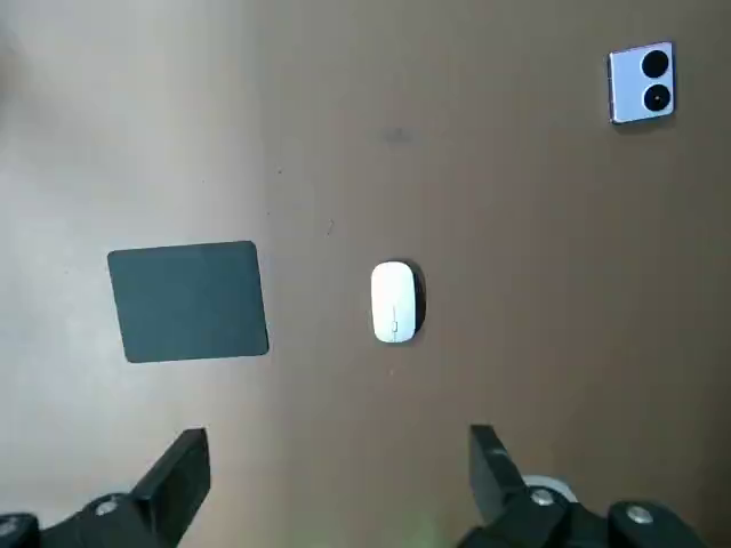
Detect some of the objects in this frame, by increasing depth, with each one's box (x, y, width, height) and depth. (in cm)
white computer mouse: [371, 261, 47, 83], 59.4 cm
dark green mouse pad: [107, 242, 161, 121], 61.4 cm

